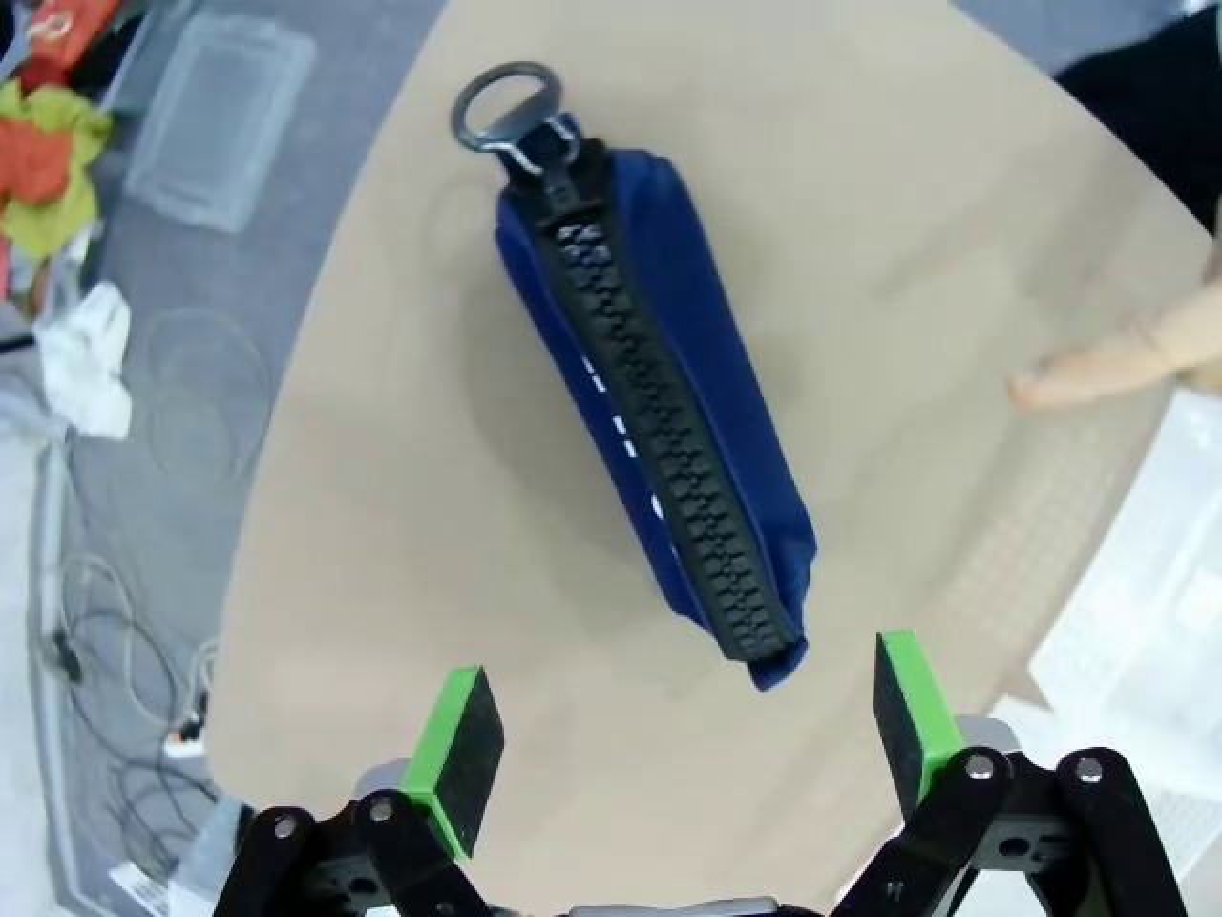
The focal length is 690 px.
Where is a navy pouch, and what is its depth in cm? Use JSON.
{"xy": [600, 237], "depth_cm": 19.7}
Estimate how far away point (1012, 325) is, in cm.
29.8
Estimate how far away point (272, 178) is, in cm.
107.4
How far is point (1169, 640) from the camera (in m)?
0.357
